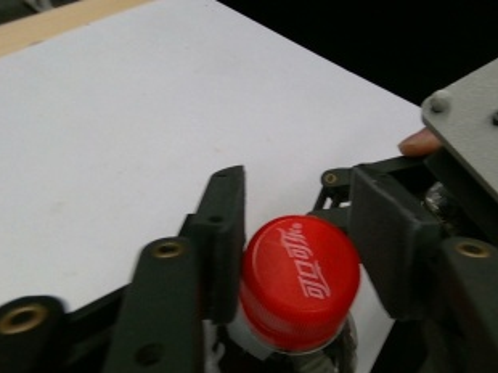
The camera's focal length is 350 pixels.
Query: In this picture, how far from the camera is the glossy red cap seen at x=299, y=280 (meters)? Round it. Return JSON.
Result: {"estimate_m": 0.09}
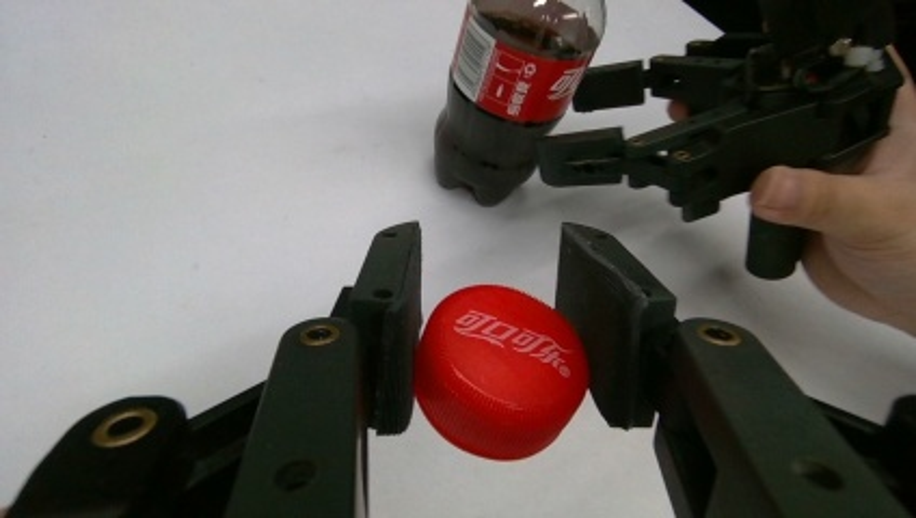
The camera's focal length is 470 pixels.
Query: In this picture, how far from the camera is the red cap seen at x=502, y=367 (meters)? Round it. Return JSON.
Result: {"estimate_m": 0.08}
